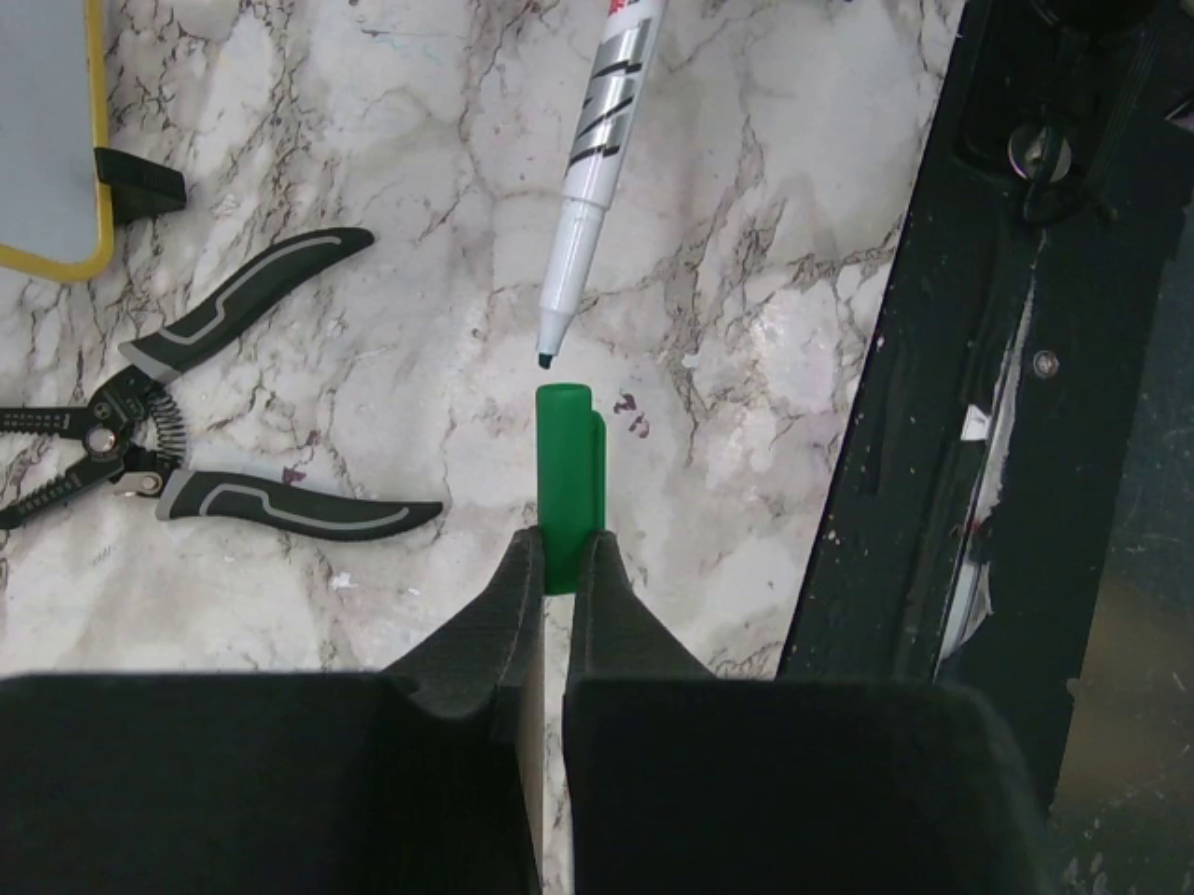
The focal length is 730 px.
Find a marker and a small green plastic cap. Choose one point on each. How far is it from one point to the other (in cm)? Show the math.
Marker: pixel (631, 27), depth ≈ 12.7 cm
Small green plastic cap: pixel (569, 429), depth ≈ 14.0 cm
Gap in the image plane ≈ 7.1 cm
Depth gap = 14.0 - 12.7 = 1.3 cm
Straight-line distance = √(gap in the image plane² + depth gap²) = √(7.1² + 1.3²) = 7.2 cm
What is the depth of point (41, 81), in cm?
25.7
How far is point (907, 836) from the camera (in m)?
0.031
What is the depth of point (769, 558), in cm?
30.2
